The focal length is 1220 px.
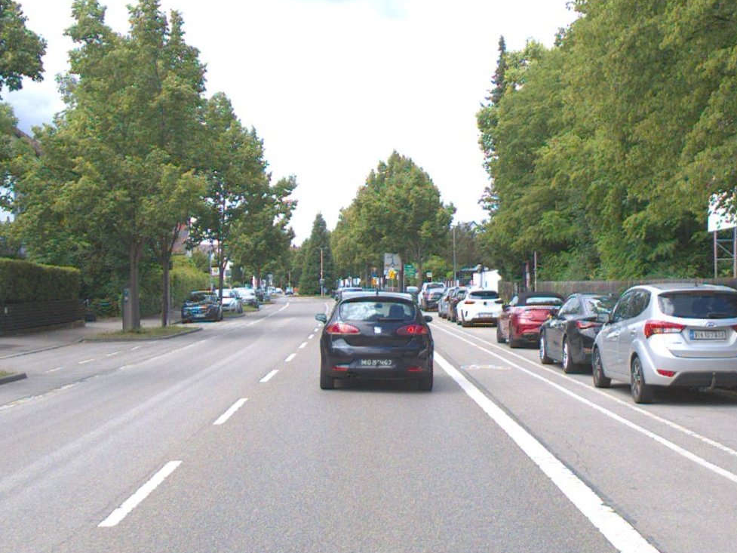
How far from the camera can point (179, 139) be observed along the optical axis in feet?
134

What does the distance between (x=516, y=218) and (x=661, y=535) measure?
53.1m

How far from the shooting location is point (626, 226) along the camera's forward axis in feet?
123

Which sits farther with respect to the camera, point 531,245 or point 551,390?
point 531,245

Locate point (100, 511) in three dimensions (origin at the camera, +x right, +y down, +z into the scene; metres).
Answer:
(-1.85, 1.54, 8.43)

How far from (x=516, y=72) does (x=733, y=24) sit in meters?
51.4

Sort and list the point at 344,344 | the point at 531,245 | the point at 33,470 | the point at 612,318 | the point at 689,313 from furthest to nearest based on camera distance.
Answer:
1. the point at 531,245
2. the point at 612,318
3. the point at 344,344
4. the point at 689,313
5. the point at 33,470

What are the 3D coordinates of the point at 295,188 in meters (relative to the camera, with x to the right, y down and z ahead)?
(-4.23, -4.85, 70.39)

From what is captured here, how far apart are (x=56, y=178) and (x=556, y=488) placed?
3416cm

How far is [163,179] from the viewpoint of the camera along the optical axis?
3945cm

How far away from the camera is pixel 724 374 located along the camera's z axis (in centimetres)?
1628

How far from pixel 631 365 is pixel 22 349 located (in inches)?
820

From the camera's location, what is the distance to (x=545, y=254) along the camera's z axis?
61205mm

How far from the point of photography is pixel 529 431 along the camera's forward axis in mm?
13156

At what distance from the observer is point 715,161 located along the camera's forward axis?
20.7 metres

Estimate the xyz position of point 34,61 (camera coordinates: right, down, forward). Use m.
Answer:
(-5.49, -3.37, 20.17)

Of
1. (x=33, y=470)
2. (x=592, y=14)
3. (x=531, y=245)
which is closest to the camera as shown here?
(x=33, y=470)

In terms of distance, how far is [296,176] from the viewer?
70.6 m

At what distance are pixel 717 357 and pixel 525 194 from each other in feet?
147

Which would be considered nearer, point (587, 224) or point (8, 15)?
point (8, 15)

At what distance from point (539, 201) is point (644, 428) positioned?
4353 cm

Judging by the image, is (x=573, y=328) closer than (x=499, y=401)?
No

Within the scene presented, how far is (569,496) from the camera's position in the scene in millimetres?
8982
